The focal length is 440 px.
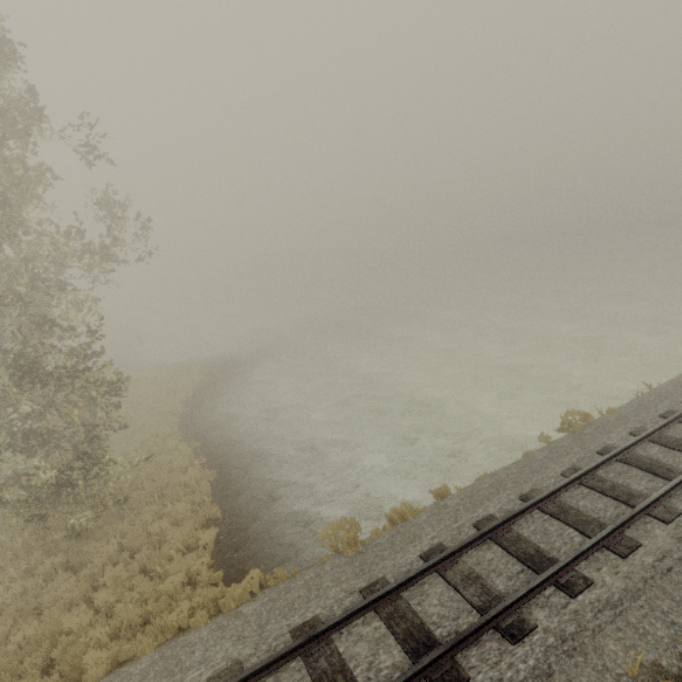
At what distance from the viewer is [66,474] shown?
39.0 feet

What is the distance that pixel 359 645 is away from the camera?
6933 millimetres

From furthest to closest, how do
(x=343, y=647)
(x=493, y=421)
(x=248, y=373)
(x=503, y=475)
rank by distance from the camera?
(x=248, y=373) > (x=493, y=421) > (x=503, y=475) > (x=343, y=647)

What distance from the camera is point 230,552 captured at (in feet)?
36.3

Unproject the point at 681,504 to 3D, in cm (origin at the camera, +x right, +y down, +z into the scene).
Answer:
(705, 340, 834)

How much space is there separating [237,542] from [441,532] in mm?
5471

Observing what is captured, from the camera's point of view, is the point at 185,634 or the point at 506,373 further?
the point at 506,373

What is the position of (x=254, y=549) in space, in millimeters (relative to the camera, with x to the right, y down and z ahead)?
(-2168, 5307, 11007)

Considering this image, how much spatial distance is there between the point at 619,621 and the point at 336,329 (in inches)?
1169

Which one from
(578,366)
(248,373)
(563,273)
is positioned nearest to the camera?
(578,366)

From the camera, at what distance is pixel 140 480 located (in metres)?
15.3

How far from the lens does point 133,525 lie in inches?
508

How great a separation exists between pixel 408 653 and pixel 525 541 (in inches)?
128

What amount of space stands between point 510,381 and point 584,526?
38.0 feet

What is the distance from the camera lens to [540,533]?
844 cm

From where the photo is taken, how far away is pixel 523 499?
9.47 m

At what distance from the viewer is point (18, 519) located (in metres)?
11.2

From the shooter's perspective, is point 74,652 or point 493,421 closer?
point 74,652

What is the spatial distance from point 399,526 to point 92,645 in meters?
6.46

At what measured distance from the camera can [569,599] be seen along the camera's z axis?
270 inches

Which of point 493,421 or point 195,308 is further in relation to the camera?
point 195,308

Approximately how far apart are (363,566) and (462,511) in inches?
105
